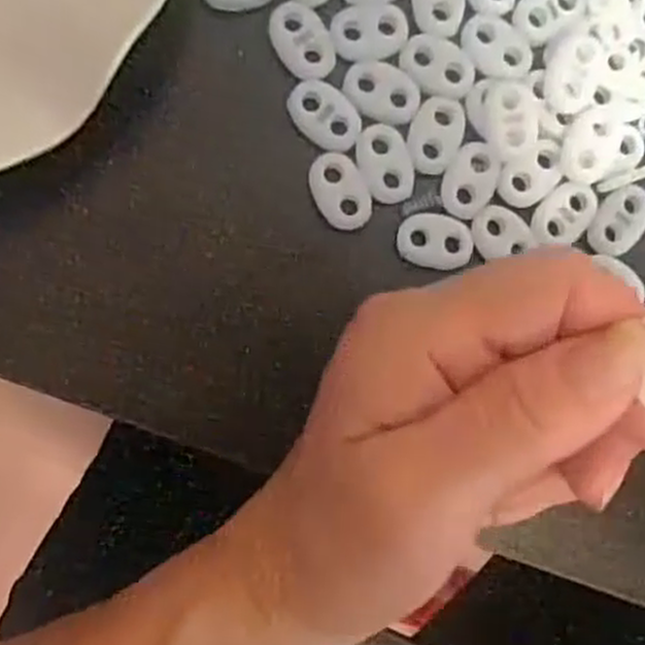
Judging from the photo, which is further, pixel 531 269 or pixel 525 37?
pixel 525 37

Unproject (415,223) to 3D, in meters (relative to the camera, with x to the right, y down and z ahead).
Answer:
(0.028, -0.029, 0.244)

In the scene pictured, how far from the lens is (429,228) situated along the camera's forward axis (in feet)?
0.800

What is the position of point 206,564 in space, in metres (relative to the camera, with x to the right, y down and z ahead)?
(-0.029, 0.060, 0.199)

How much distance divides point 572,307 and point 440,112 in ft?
0.314

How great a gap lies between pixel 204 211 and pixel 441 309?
97 mm

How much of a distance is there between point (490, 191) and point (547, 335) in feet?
0.274

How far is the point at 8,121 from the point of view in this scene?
229 mm

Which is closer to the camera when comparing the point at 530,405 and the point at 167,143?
the point at 530,405

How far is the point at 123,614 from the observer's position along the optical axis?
0.683 feet

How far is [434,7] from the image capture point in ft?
0.812

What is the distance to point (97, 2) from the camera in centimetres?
23.9

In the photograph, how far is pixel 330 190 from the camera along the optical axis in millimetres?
242

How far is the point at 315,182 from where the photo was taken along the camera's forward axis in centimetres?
24.2

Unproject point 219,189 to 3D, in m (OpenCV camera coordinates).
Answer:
(-0.029, -0.038, 0.243)

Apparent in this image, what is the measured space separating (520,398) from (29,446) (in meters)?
0.933

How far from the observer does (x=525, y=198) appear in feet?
0.807

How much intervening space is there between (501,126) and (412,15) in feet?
0.139

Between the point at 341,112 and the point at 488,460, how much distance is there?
125 mm

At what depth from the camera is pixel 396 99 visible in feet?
0.803
